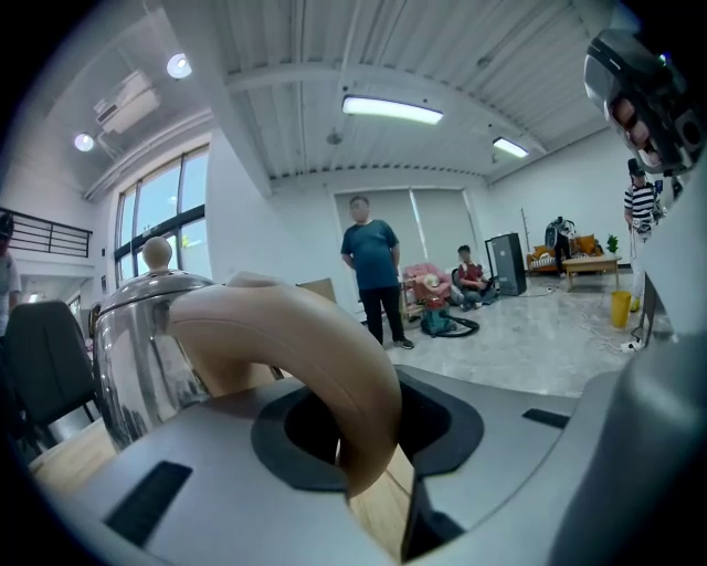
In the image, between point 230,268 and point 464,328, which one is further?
point 230,268

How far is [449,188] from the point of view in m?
3.559

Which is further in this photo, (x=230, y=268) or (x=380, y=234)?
(x=230, y=268)

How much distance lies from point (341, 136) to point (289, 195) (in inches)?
60.00

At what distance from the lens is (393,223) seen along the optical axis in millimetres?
3361

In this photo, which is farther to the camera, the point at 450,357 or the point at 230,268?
the point at 230,268

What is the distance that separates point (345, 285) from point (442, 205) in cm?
307.7

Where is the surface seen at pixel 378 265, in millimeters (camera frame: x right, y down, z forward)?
(217, -179, 1732)

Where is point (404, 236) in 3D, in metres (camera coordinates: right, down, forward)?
(1.011, -1.008, 3.437)

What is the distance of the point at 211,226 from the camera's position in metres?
2.392

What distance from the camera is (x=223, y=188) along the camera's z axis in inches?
94.35

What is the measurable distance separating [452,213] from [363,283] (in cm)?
345.3

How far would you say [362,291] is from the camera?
184.0cm

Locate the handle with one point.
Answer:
(298, 355)

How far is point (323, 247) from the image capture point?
2.927 meters

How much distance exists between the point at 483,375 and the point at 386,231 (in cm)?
164.2

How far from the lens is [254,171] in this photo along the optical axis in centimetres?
188.4

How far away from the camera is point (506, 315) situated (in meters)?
1.817
